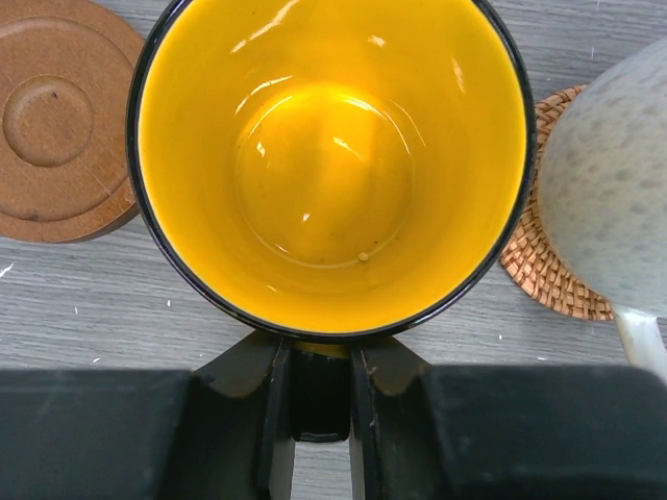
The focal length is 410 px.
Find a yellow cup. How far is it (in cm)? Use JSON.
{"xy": [328, 156], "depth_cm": 13.3}
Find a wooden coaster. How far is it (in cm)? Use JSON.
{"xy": [57, 120], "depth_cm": 17.9}
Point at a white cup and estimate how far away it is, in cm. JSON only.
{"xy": [615, 177], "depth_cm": 11.7}
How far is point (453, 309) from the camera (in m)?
0.19
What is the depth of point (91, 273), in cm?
18.7
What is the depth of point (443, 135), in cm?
11.4
